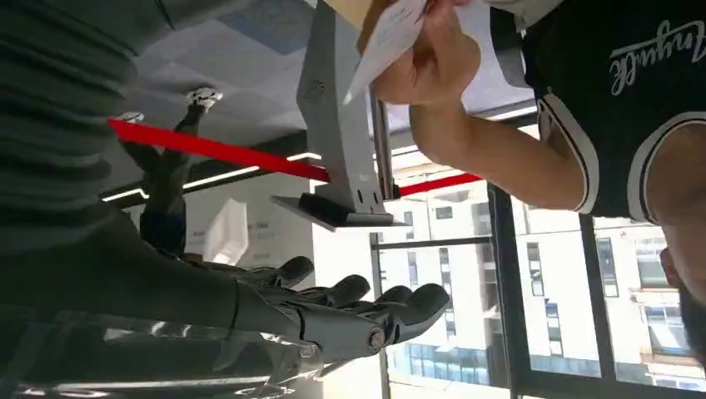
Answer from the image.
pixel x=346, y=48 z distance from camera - 1.37 m.
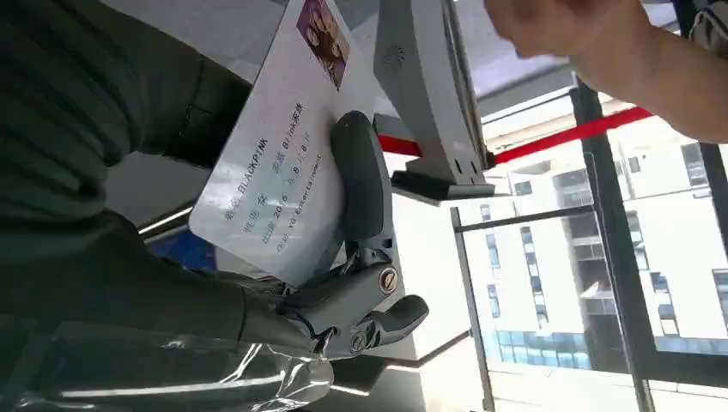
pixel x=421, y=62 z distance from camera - 1.19 m.
